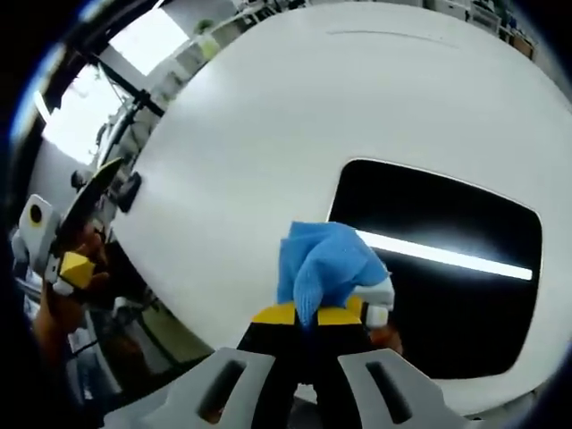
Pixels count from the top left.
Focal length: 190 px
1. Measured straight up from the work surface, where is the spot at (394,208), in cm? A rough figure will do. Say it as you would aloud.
zero centimetres
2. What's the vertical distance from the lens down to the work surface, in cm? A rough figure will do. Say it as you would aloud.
fourteen centimetres
